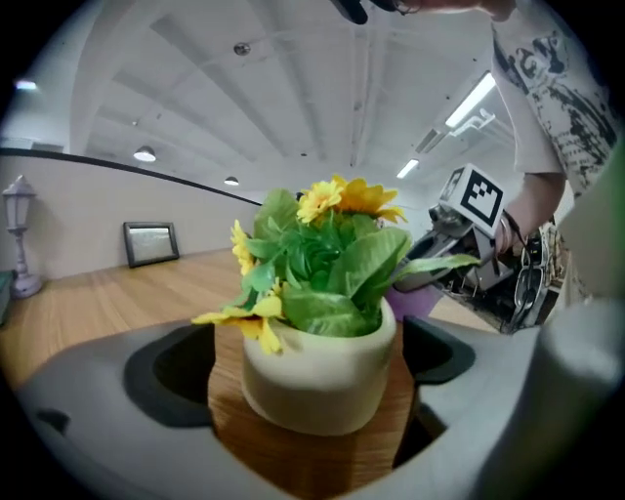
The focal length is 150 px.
Find the distance between the spot at pixel (274, 124) and the camera.
(1) 5.02 m
(2) 3.15 m
-> 2
How much distance separates the camera from the spot at pixel (229, 200)?
(1) 0.60 m
(2) 0.99 m
(3) 1.66 m
-> 1
The spot at pixel (204, 229) further away than the spot at pixel (279, 193)?
(1) Yes
(2) No
-> 1
